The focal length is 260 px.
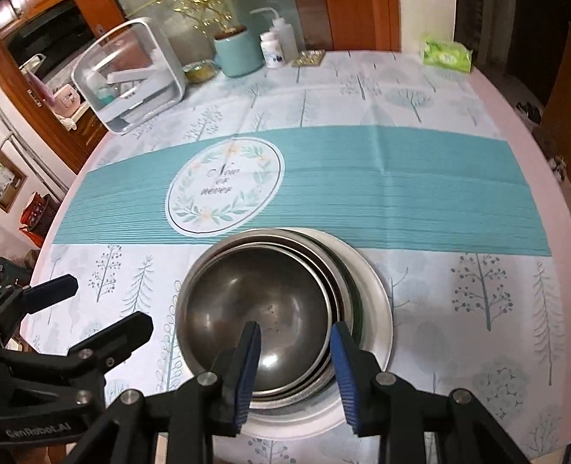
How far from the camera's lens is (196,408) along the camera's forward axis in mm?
59

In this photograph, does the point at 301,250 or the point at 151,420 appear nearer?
the point at 151,420

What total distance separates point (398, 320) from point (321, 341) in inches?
4.36

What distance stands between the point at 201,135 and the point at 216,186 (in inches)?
6.61

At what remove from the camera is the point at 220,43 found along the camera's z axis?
1.727 feet

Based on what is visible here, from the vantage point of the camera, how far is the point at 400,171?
33.1cm

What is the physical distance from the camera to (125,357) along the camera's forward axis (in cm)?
9.9

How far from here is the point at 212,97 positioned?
0.572 m

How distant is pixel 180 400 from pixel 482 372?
0.276m

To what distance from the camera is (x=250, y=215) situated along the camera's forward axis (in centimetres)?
34.6

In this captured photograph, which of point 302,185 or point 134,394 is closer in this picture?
point 134,394

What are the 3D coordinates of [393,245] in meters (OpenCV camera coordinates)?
(0.122, 0.013, 0.279)

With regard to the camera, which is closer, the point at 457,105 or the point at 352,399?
the point at 352,399

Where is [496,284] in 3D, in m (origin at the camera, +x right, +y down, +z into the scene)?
(0.239, 0.053, 0.223)

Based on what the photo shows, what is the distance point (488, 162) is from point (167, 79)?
707 millimetres

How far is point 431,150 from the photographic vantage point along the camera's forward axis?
341mm

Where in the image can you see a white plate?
(380, 304)

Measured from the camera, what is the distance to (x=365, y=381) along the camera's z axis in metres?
0.073
